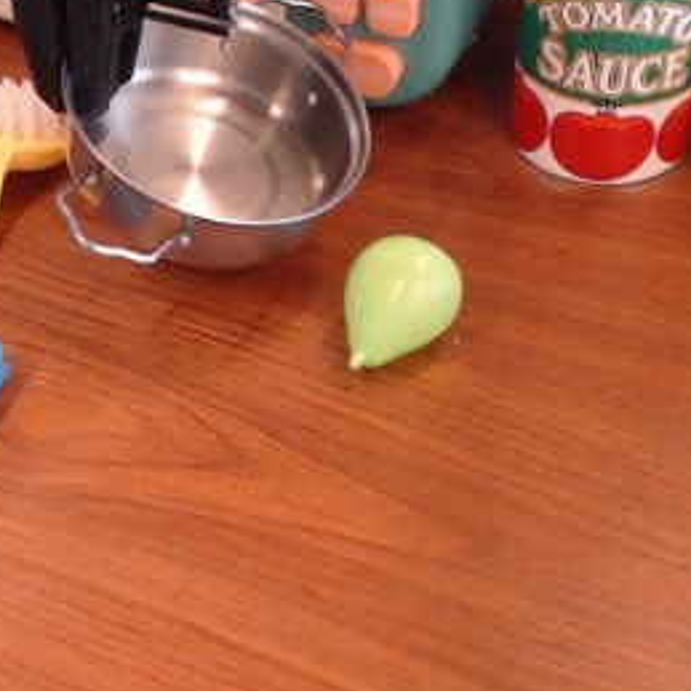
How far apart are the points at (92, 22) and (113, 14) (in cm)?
0.9
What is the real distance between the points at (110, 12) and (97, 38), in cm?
1.2
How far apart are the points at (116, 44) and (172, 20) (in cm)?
1.9
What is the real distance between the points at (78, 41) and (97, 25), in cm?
3.5
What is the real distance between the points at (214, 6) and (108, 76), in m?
0.043
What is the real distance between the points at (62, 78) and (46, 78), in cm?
0.8
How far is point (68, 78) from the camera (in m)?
0.524
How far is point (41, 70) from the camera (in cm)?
51.2
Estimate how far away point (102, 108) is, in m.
0.514
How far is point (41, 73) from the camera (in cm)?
51.3
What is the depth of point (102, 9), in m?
0.485
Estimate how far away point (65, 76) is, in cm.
52.1
